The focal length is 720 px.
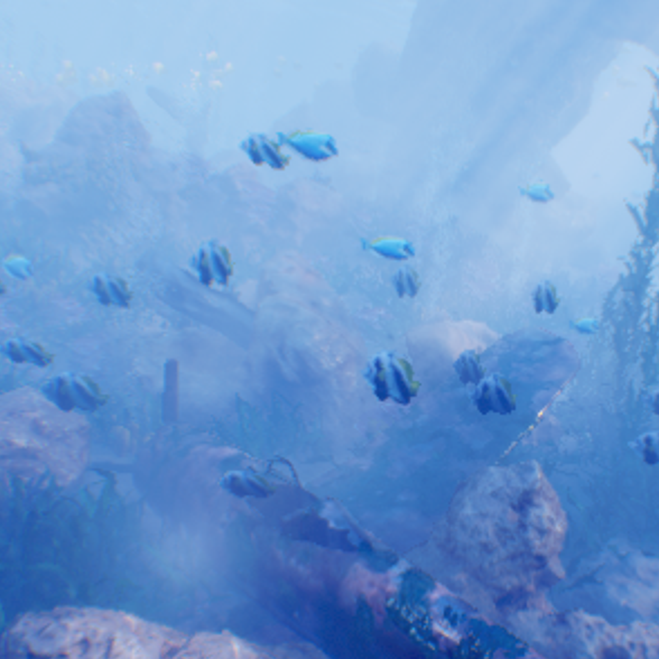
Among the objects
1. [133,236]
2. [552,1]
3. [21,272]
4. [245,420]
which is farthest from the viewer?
[552,1]

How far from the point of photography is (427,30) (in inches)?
1351

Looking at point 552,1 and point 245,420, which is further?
point 552,1

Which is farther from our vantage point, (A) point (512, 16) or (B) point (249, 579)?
(A) point (512, 16)

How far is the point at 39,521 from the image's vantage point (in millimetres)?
9719

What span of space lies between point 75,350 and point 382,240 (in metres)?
10.00

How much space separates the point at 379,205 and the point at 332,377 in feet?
54.4

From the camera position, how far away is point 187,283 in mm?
16434

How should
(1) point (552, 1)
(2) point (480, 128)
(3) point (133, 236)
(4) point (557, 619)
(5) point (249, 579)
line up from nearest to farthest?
(4) point (557, 619), (5) point (249, 579), (3) point (133, 236), (1) point (552, 1), (2) point (480, 128)

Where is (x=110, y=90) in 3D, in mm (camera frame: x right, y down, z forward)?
(-16266, -18398, 63393)

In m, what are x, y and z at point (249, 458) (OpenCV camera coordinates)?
(-0.99, 1.78, 9.97)

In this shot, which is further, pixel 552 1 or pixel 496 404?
pixel 552 1

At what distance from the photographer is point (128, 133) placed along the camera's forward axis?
77.9ft

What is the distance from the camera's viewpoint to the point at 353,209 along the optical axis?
90.4 feet

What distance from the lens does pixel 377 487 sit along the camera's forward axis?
10.8 metres

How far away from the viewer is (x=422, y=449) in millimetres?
11360

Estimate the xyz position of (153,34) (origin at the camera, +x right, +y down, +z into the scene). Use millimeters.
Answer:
(-13060, -23081, 63792)

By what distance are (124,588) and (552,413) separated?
10.5 m

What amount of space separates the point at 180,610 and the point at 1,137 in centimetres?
2440

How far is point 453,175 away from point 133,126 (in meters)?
14.9

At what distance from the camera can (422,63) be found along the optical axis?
3548 cm

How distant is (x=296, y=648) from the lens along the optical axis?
7551 mm

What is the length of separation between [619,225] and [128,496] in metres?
37.8
